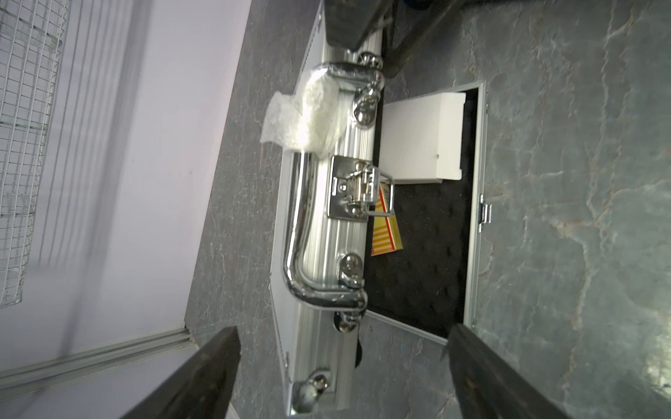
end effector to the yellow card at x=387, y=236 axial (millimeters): 141
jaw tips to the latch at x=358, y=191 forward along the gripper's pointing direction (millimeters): 34
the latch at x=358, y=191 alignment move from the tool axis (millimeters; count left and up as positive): [-8, +47]
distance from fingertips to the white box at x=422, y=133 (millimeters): 160
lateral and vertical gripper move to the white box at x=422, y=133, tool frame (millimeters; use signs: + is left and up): [-69, +51]
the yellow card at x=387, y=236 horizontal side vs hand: right
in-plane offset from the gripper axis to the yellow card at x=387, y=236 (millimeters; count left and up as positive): [-50, -47]
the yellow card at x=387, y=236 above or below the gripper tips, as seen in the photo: above
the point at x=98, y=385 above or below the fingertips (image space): below
